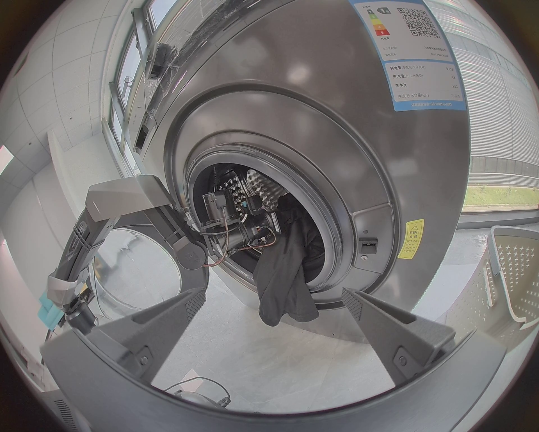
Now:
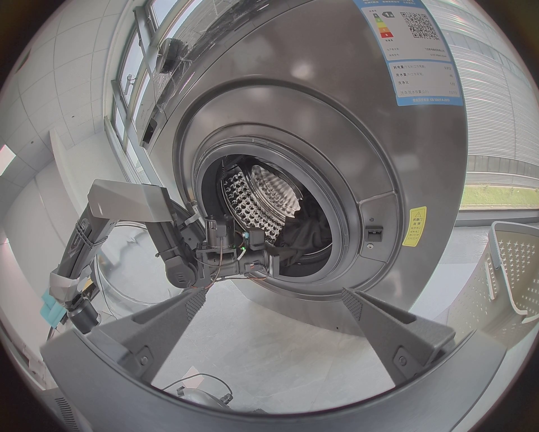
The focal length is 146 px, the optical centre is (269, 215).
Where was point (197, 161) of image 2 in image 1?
[188, 168]
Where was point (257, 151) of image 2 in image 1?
[246, 160]
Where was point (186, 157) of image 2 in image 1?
[177, 164]
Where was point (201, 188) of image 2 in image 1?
[193, 195]
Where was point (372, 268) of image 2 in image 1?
[366, 278]
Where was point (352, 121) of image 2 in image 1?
[345, 129]
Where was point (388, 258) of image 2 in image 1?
[383, 269]
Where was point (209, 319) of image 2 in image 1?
[205, 324]
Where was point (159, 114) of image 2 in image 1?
[150, 120]
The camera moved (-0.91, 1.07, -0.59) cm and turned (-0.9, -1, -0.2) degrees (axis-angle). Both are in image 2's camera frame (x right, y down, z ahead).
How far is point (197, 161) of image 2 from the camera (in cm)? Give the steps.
Same point in image 1: (188, 168)
Lens distortion: too large to triangulate
Depth ≈ 24.1 cm
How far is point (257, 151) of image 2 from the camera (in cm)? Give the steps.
Same point in image 1: (246, 160)
Lens distortion: small
Without the rotation = (246, 160) rotated by (0.9, 1, 0.2) degrees = (249, 157)
Shift in x = 249 − 257 = -8 px, too small to triangulate
Depth ≈ 16.9 cm
